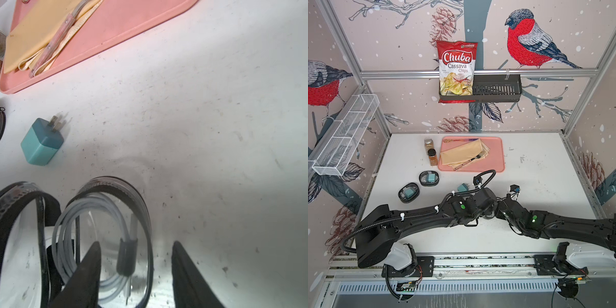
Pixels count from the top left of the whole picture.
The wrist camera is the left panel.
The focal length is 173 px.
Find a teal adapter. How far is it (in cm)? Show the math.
Position in the image: (42, 145)
Edges: (29, 163), (57, 118)
Apparent span = sqrt((57 - 29)^2 + (163 - 118)^2) = 53 px
True span ≈ 6.8 cm
Depth = focal length * true span / apparent span = 173 * 6.8 / 53 = 22.2 cm
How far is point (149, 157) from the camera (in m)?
0.172
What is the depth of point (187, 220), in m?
0.144
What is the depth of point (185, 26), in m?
0.186
